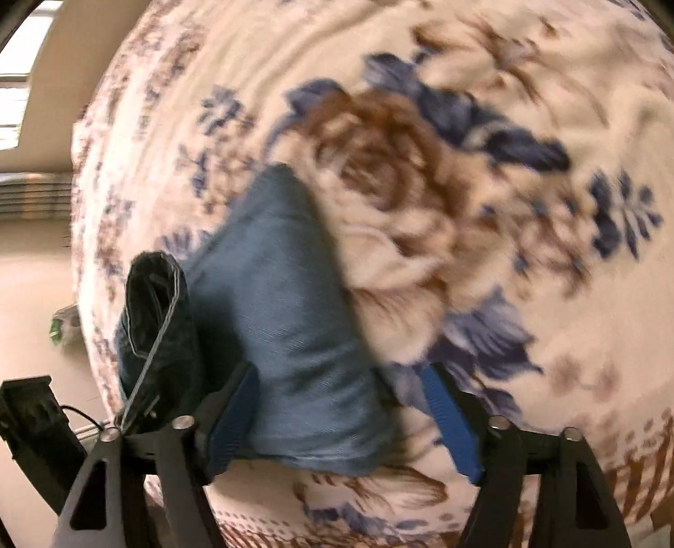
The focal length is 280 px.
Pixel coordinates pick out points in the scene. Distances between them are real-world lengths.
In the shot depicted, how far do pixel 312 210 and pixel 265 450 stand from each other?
21.1 centimetres

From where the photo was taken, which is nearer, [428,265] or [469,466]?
[469,466]

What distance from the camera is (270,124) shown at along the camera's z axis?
9.02 inches

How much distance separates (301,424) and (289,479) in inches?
4.56

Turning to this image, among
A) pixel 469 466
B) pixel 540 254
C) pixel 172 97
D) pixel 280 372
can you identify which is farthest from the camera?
pixel 172 97

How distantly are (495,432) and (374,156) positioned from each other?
0.182m

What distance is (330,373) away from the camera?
0.587 ft

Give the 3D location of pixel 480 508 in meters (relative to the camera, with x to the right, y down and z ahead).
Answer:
(0.030, 0.048, 0.036)

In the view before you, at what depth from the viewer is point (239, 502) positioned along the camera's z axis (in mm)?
278

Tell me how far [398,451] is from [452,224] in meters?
0.176

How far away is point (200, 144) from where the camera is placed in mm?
280

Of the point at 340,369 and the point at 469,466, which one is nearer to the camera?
the point at 469,466

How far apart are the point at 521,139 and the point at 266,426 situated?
0.289 meters

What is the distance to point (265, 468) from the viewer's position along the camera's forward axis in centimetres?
24.6

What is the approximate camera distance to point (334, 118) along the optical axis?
200 mm

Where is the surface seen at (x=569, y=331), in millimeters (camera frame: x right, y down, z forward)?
(150, 34, 130)

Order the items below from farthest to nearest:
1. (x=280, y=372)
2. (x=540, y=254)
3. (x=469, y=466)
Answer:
(x=280, y=372) → (x=540, y=254) → (x=469, y=466)

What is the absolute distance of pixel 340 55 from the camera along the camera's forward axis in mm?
191

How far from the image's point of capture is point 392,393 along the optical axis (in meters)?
0.188

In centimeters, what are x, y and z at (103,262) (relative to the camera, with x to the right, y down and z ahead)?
(-53.3, -3.9, 47.0)

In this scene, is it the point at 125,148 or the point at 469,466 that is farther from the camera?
the point at 125,148

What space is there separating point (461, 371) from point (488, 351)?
0.077ft

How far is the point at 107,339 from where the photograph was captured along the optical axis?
1.584 ft
